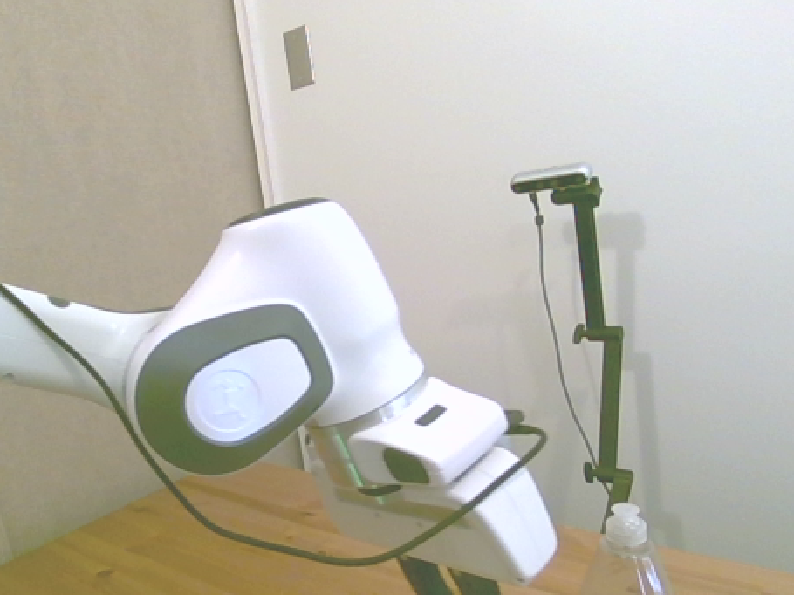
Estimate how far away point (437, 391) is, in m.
0.43
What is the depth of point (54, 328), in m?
0.44
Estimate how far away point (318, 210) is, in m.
0.39
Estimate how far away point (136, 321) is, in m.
0.46
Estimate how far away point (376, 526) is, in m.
0.49
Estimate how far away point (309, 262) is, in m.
0.39
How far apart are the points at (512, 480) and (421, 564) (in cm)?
13.8
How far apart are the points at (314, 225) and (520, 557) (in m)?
0.22
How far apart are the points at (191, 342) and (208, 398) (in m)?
0.03
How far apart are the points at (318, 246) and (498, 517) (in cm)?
18.1
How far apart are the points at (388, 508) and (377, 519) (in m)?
0.02
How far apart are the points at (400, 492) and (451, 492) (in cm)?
6.8
